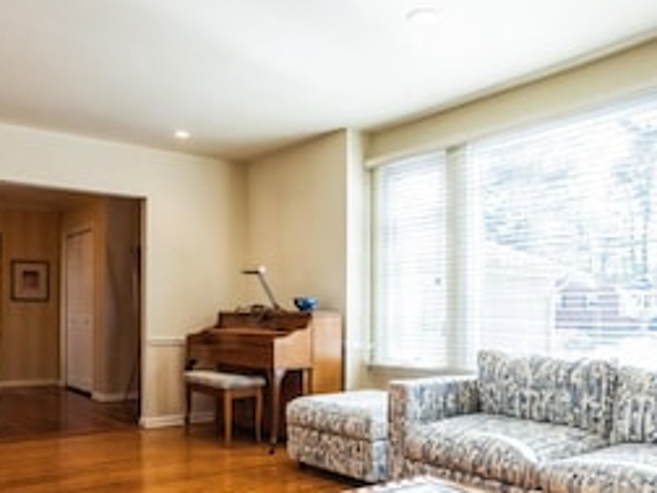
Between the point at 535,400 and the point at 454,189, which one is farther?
the point at 454,189

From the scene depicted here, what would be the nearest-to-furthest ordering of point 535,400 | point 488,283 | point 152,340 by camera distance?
point 535,400 → point 488,283 → point 152,340

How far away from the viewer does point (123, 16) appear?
3287 mm

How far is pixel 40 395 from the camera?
754 cm

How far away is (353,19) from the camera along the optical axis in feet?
10.6

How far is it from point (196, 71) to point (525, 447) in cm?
280

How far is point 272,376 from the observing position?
15.6ft

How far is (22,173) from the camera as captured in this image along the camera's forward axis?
5.16 metres

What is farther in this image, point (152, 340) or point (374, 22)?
point (152, 340)

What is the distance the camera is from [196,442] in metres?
4.91

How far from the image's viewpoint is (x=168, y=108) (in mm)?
4695

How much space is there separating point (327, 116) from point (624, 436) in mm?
3034

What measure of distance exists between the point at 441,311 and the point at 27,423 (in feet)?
12.3

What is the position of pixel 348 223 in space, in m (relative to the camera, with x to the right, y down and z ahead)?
(0.17, -0.15, 5.03)

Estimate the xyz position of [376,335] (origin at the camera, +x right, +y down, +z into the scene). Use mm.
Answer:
(393, 722, 5005)

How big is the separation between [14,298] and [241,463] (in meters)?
5.30

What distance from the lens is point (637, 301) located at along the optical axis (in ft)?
10.9

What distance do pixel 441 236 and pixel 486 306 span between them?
2.12 feet

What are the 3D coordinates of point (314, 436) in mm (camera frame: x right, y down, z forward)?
(-79, 1205, 3930)

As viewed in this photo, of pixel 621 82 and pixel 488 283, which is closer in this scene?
pixel 621 82

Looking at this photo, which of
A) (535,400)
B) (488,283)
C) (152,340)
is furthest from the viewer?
(152,340)

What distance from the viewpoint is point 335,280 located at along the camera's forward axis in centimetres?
511

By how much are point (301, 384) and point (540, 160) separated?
240 cm
